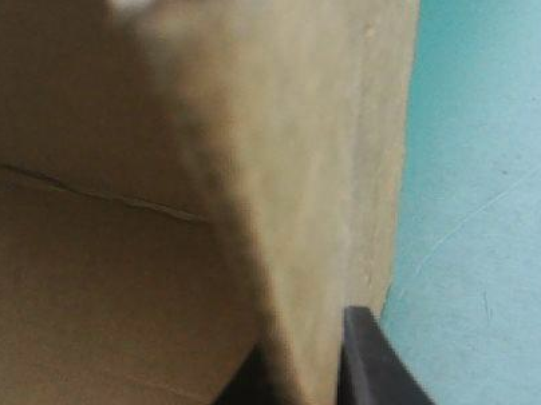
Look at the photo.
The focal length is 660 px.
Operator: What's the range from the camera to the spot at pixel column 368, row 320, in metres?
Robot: The camera is 0.113m from the spot at pixel column 368, row 320.
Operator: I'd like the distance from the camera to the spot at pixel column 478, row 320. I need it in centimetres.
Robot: The camera is 21.7cm from the spot at pixel column 478, row 320.
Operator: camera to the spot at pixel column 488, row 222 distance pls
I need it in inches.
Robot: The spot at pixel column 488, row 222 sits about 9.2in away.
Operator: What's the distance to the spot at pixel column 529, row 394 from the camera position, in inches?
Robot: 8.0in.
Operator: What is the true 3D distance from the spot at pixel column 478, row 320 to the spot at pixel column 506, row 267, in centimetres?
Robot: Straight line: 2.2cm.
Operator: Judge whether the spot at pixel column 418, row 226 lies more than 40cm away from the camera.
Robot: no
